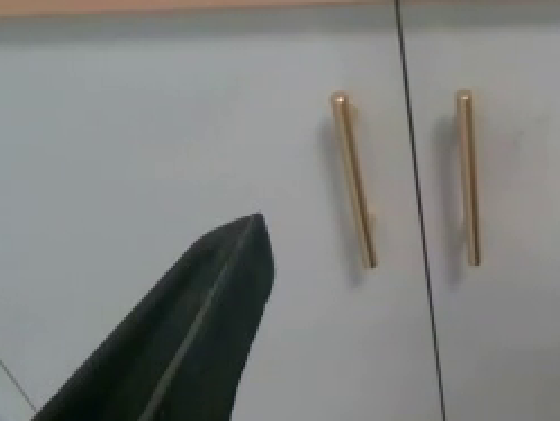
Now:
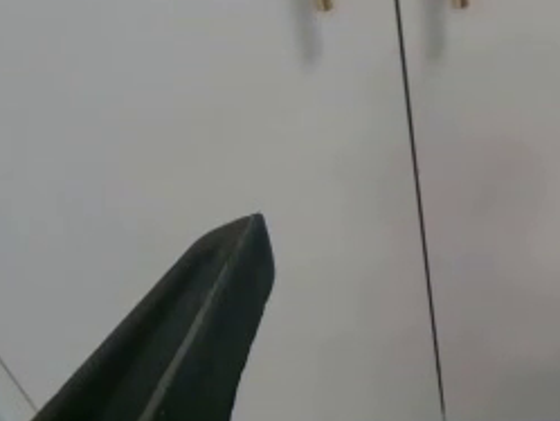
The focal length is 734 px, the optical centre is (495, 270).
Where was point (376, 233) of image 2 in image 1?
[403, 394]
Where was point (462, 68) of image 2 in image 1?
[474, 289]
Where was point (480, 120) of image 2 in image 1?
[488, 321]
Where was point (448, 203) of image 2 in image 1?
[462, 374]
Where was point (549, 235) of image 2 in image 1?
[544, 394]
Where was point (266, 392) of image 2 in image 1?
out of view
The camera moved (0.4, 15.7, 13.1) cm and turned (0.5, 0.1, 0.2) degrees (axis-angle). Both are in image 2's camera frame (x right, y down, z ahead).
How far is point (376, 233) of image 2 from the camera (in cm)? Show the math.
In image 1: (403, 394)
Lens distortion: small
Without the rotation = (403, 394) rotated by (-0.5, -0.1, -0.2) degrees = (402, 401)
Shift in y = 401 - 233 = 168 px
Pixels from centre = 401 - 270 = 131 px
Depth = (focal length * move down - pixels from centre * move ahead) / shift = (734 * 15.7 - 131 * 13.1) / 168 = (11523.8 - 1716.1) / 168 = 9807.7 / 168 = 58.4 cm
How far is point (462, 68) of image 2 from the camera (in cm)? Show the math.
In image 1: (474, 289)
Lens distortion: small
Without the rotation = (474, 289) rotated by (-0.5, -0.1, -0.2) degrees = (473, 295)
Shift in y = 295 - 68 = 227 px
Pixels from centre = 295 - 270 = 25 px
Depth = (focal length * move down - pixels from centre * move ahead) / shift = (734 * 15.7 - 25 * 13.1) / 227 = (11523.8 - 327.5) / 227 = 11196.3 / 227 = 49.3 cm
